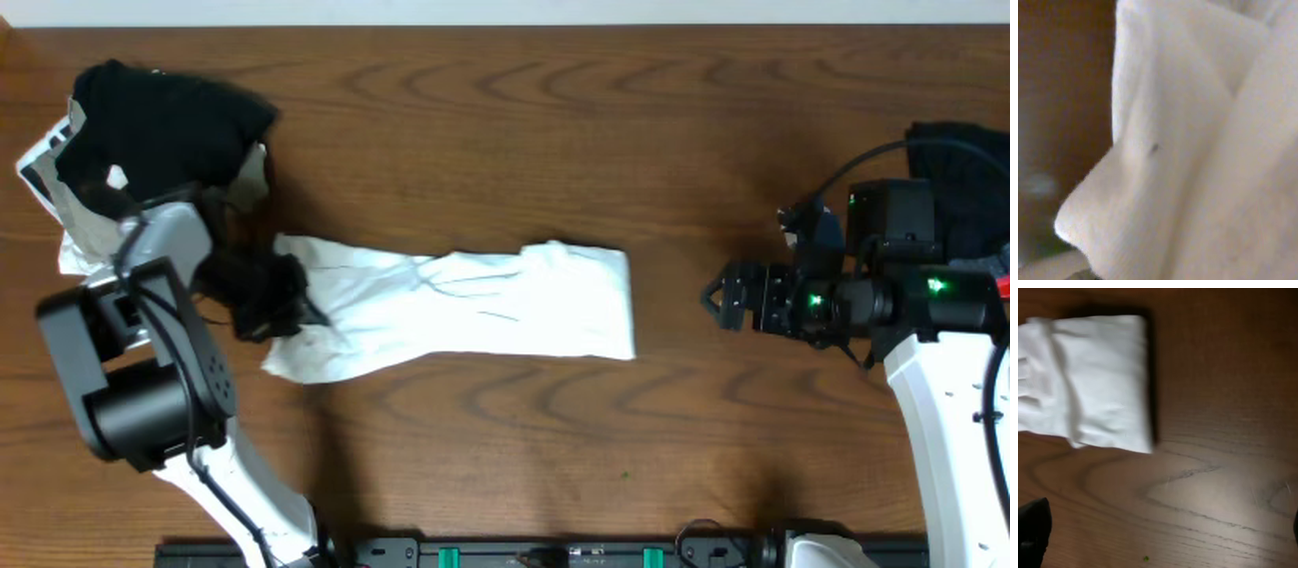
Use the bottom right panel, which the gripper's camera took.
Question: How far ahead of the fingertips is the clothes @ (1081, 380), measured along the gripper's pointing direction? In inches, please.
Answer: 7.9

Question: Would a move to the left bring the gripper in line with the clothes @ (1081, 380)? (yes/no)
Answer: yes

